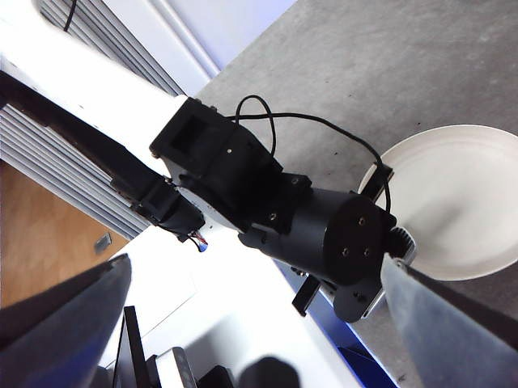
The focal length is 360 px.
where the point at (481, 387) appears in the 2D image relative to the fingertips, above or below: below
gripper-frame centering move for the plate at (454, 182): 23 centimetres right and 7 centimetres down
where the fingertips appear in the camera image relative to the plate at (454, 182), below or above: below
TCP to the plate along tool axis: 29 centimetres
